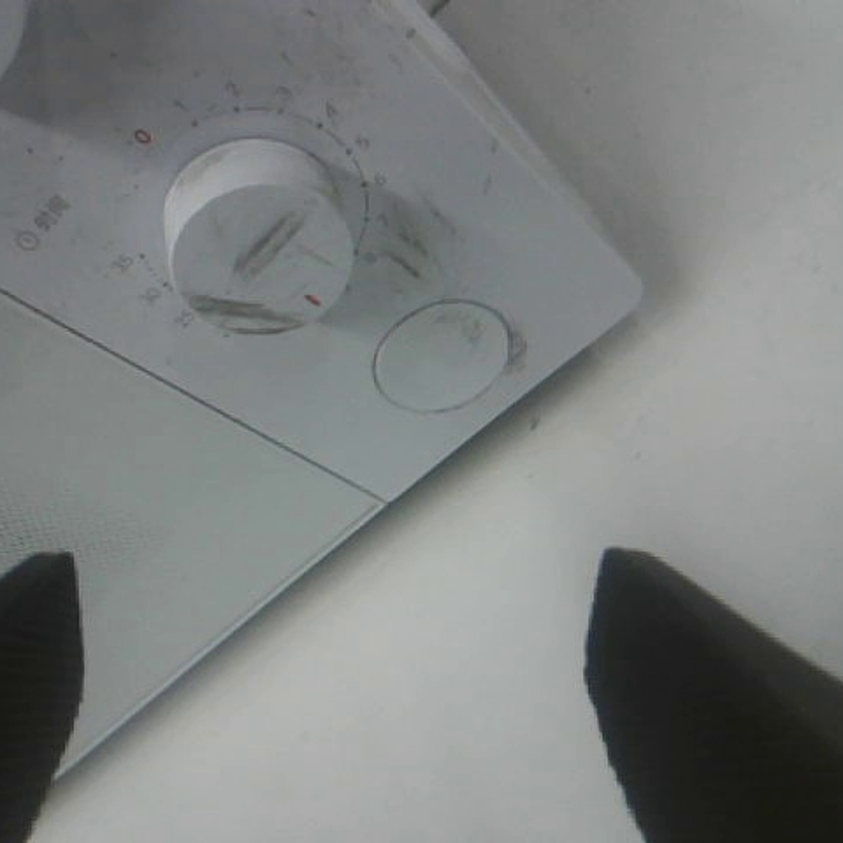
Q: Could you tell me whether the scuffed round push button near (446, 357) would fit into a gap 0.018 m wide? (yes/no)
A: no
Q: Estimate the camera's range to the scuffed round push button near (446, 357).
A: roughly 217 mm
